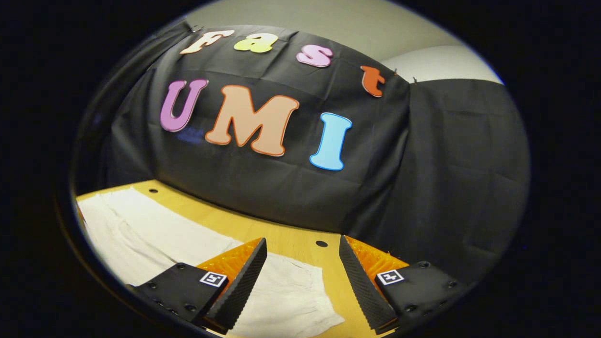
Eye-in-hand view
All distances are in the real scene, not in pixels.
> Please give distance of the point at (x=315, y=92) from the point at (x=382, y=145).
17.5 inches
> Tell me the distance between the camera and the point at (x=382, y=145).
27.7 inches
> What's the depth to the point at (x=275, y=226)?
25.0 inches
